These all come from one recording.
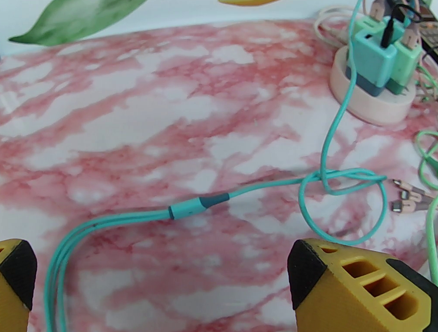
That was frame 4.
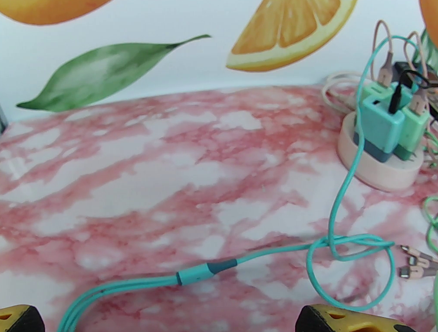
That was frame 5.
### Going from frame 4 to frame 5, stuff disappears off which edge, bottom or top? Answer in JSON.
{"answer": "bottom"}

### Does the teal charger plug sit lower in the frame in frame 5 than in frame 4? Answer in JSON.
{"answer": "yes"}

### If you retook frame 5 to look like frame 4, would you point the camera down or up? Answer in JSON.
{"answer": "down"}

